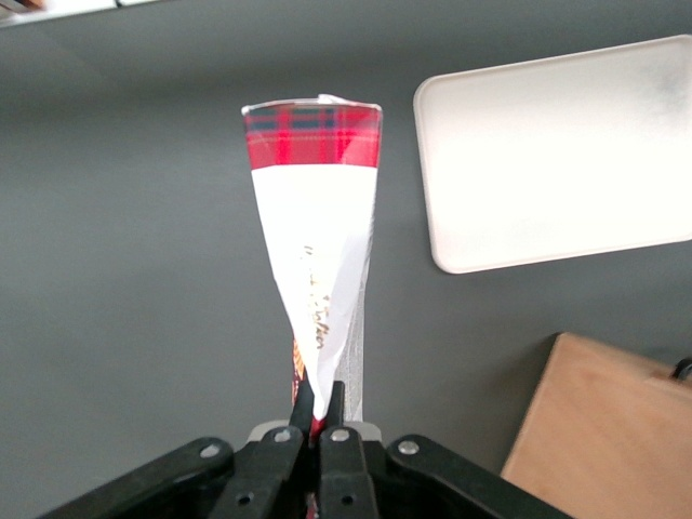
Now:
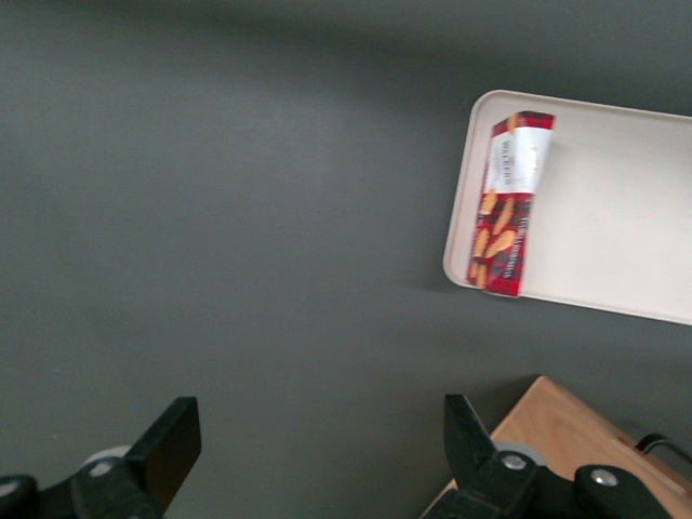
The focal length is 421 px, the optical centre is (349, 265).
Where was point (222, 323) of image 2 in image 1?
[243, 382]
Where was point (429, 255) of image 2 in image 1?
[419, 254]
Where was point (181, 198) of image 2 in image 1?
[164, 276]
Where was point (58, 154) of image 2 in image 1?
[33, 271]
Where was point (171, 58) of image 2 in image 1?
[111, 147]
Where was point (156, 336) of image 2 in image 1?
[184, 414]
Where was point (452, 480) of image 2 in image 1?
[509, 458]
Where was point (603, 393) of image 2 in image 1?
[625, 330]
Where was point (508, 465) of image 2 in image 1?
on the gripper
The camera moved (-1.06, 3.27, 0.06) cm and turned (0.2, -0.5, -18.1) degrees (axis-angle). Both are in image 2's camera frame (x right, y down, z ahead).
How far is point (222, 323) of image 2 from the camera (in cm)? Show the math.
Match in image 1: (243, 382)
Lens distortion: small
With the camera's turn undone = (243, 382) rotated by (-0.2, 0.5, 18.1) degrees = (216, 345)
Parallax in y = 345 - 323 = 22 px
Pixels from centre = 345 - 265 = 80 px
Depth = (focal length * move down - pixels from centre * move ahead) / parallax = (421 * 3.27 - 80 * 0.06) / 22 = (1376.67 - 4.8) / 22 = 1371.87 / 22 = 62.4 cm
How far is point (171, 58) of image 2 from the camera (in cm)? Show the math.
Match in image 1: (111, 147)
Lens distortion: small
With the camera's turn undone = (111, 147) rotated by (-0.2, 0.5, 18.1) degrees = (164, 82)
Parallax in y = 82 - 58 = 24 px
Pixels from centre = 82 - 265 = -183 px
Depth = (focal length * move down - pixels from centre * move ahead) / parallax = (421 * 3.27 - (-183) * 0.06) / 24 = (1376.67 - (-10.98)) / 24 = 1387.65 / 24 = 57.8 cm
